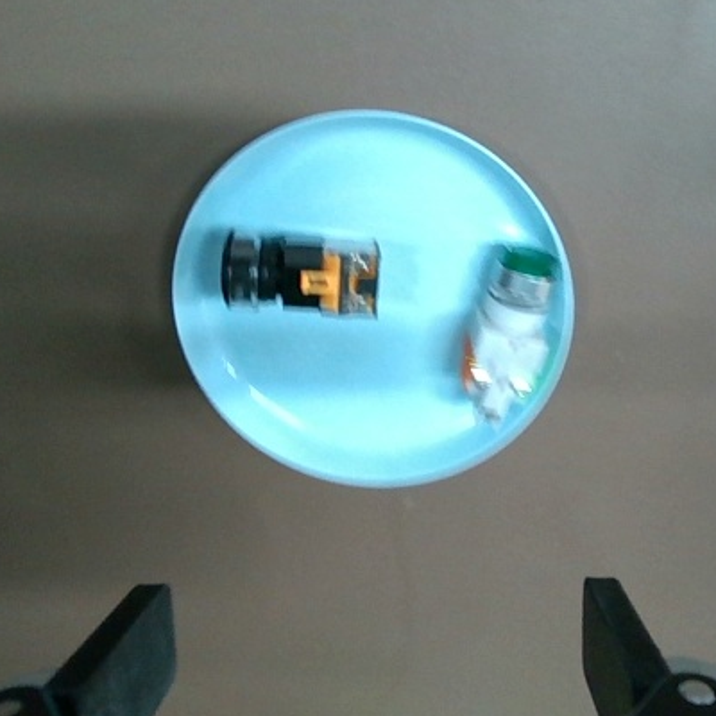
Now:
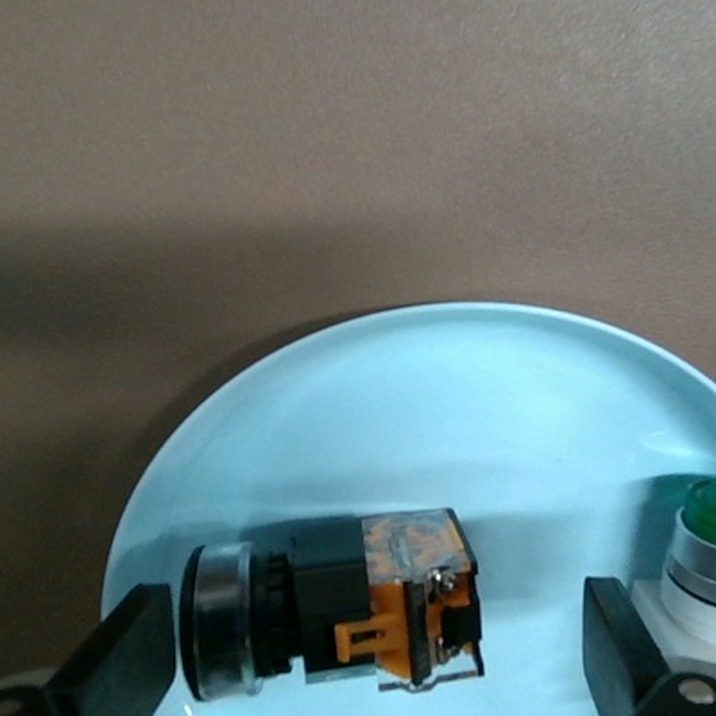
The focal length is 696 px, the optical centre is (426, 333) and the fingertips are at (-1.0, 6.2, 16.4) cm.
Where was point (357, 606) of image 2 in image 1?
[315, 265]
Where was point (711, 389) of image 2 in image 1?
[526, 191]
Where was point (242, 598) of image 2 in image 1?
[255, 257]
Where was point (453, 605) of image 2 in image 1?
[365, 279]
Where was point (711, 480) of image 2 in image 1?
[519, 245]
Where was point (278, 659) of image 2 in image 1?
[270, 293]
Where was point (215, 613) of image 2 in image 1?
[241, 259]
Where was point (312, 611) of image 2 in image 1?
[291, 264]
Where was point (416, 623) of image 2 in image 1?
[344, 281]
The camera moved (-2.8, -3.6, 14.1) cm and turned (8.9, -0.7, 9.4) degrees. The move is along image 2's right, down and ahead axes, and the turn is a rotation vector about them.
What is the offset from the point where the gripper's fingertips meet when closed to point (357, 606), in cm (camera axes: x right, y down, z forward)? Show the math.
Match in image 1: (315, 265)
Lens distortion: small
With the camera's turn undone = (315, 265) rotated by (-8.9, 0.7, -9.4) degrees = (323, 391)
Disparity in y = 391 - 606 = -215 px
Pixels from centre = 391 - 333 = 58 px
Depth = (focal length · move down - pixels from centre · move ahead) / disparity = (696 · (-3.6) - 58 · 14.1) / (-215) = (-2505.6 - 817.8) / (-215) = -3323.4 / (-215) = 15.5 cm
Right of the camera = (x - centre x) · depth / focal length = (357 - 426) · 15.5 / 696 = -1.5 cm
Down from the camera = (y - centre y) · depth / focal length = (606 - 333) · 15.5 / 696 = 6.1 cm
From the fingertips = (right, down, depth) - fingertips = (-1.5, 6.1, 15.5) - (-1.0, 6.2, 16.4) = (-0.5, -0.1, -0.9) cm
Is that point where the fingertips would close? yes
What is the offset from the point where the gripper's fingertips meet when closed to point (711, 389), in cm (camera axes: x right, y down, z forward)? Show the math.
Match in image 1: (526, 191)
Lens distortion: small
With the camera's turn undone = (526, 191) rotated by (-8.9, 0.7, -9.4) degrees = (517, 286)
Disparity in x = 517 - 711 = -194 px
Pixels from centre = 517 - 426 = 91 px
Depth = (focal length · move right - pixels from centre · move ahead) / disparity = (696 · (-2.8) - 91 · 14.1) / (-194) = (-1948.8 - 1283.1) / (-194) = -3231.9 / (-194) = 16.7 cm
Right of the camera = (x - centre x) · depth / focal length = (711 - 426) · 16.7 / 696 = 6.8 cm
Down from the camera = (y - centre y) · depth / focal length = (389 - 333) · 16.7 / 696 = 1.3 cm
From the fingertips = (right, down, depth) - fingertips = (6.8, 1.3, 16.7) - (-1.0, 6.2, 16.4) = (7.8, -4.9, 0.3) cm
Is that point where the fingertips would close? no
